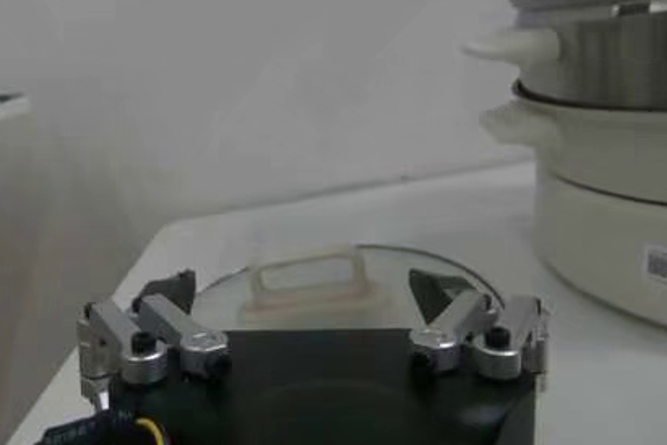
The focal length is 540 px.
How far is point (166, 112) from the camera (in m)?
0.742
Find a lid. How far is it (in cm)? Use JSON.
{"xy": [341, 289], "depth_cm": 40.8}
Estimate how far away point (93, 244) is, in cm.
80.3
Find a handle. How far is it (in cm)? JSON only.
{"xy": [524, 49], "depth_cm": 36.1}
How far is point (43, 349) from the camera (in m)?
0.858
